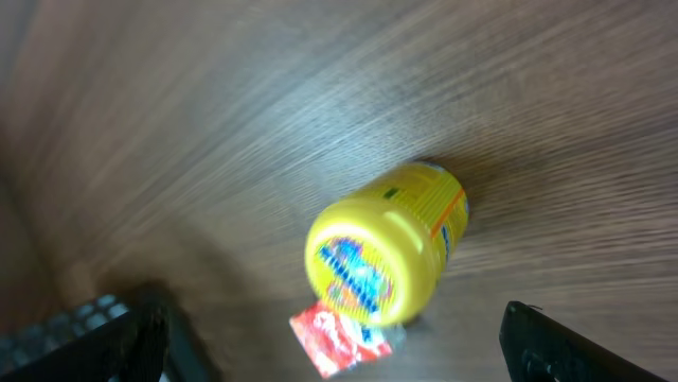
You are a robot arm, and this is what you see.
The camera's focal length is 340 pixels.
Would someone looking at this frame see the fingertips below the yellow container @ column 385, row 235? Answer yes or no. Yes
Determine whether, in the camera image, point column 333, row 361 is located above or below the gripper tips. Below
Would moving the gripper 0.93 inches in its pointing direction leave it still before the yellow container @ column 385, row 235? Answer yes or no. Yes
